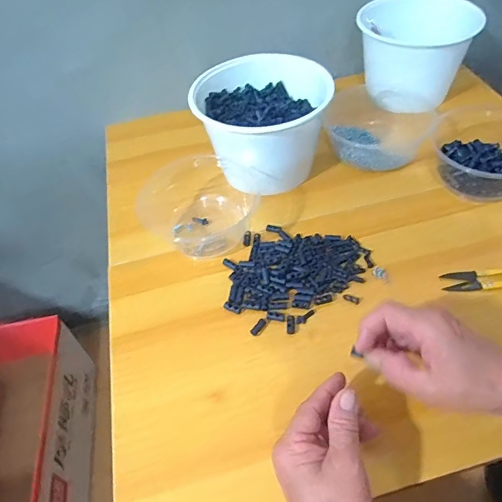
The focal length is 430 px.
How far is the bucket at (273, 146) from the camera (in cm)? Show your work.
Edge pixels: (187, 95), (333, 95)
Real span ~ 18.3 cm
Span in the image = 333 - 187 = 146 px
Depth = focal length * real span / span in the image = 430 * 18.3 / 146 = 53.9 cm
